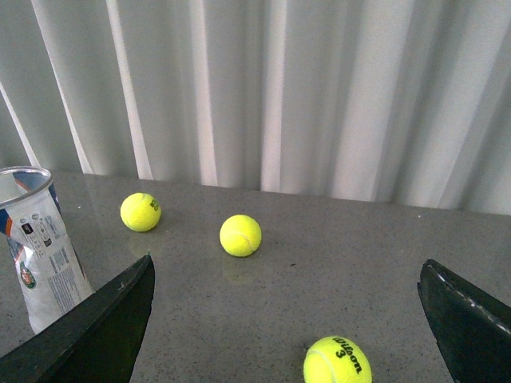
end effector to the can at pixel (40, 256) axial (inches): 6
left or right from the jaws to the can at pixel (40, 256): left
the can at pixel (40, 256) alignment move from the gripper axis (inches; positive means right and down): -9, 5
